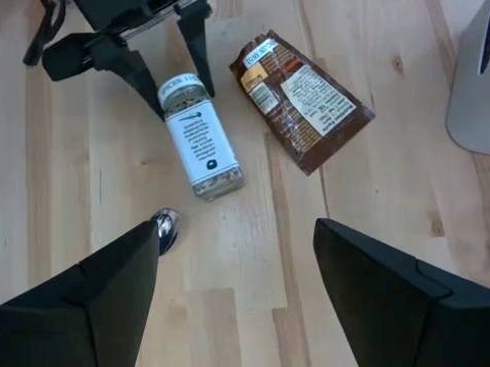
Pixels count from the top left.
Is the brown packet small enough across to fit a 5.5 in opening? Answer yes or no. yes
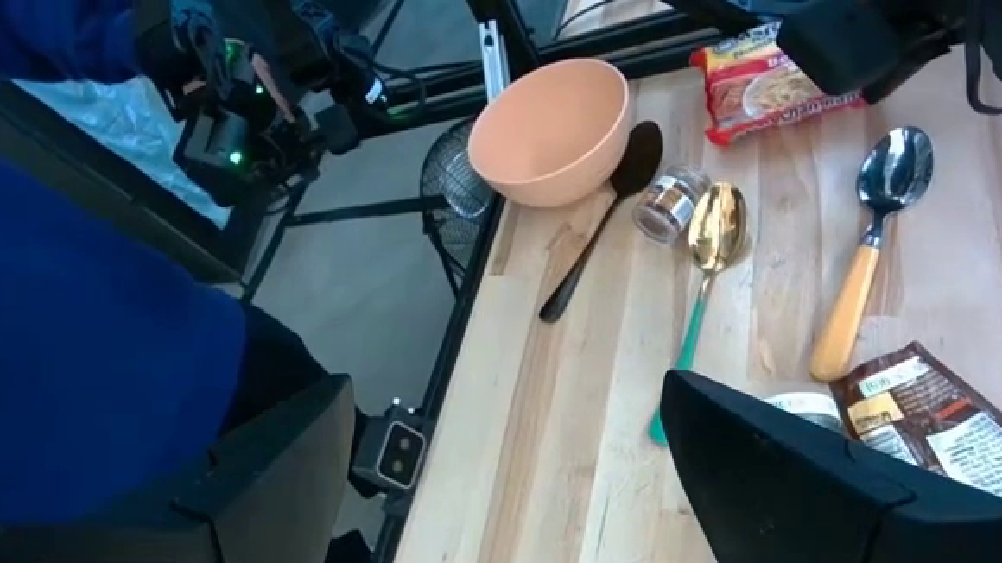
Is the spice jar @ (671,197) small enough across to fit a 2.8 in opening? Answer yes or no. yes
